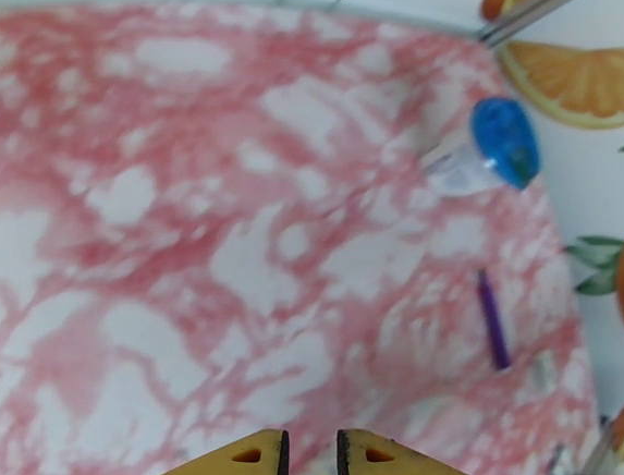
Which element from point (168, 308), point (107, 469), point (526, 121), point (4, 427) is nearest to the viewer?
point (4, 427)

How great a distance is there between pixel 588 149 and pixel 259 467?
2.427 feet

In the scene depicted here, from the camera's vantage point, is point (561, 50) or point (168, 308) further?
point (561, 50)

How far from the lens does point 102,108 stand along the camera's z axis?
29.7 cm

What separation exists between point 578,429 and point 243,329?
0.57m

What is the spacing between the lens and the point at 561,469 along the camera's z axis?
51.3 cm

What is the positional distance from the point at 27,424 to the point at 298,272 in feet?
0.76

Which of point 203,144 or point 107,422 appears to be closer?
point 107,422

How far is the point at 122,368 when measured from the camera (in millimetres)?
267

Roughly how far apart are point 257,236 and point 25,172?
0.18m

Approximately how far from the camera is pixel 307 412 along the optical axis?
13.13 inches

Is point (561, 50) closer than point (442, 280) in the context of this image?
No

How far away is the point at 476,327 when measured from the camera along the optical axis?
18.45 inches

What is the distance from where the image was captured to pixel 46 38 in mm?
278

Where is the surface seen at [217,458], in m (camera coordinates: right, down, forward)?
(-0.017, 0.041, 0.077)

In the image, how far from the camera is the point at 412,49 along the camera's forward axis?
20.93 inches

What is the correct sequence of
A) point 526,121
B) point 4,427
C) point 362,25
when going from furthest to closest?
point 362,25 > point 526,121 > point 4,427

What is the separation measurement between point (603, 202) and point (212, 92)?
617mm

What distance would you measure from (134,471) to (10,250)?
16.0cm

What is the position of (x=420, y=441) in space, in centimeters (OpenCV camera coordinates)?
(10.0, 18.9, 38.8)

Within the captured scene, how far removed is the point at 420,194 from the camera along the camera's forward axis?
18.40 inches

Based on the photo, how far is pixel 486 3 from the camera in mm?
603

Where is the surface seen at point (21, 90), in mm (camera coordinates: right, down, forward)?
(-204, -100, 262)
